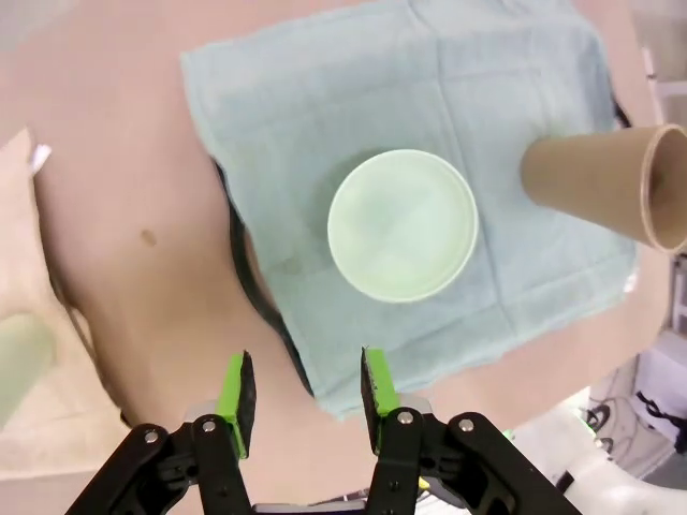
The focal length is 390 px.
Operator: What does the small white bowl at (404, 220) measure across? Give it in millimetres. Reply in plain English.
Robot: Maybe 115mm.
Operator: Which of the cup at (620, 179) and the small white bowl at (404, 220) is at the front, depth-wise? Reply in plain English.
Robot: The cup, by the look of it.
